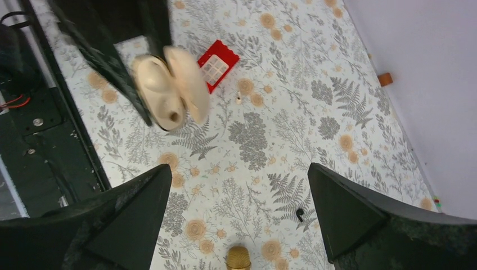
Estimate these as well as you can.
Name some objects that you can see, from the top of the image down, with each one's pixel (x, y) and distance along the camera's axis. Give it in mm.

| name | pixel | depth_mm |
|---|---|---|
| red packet | [217, 61] | 547 |
| orange block | [385, 79] | 646 |

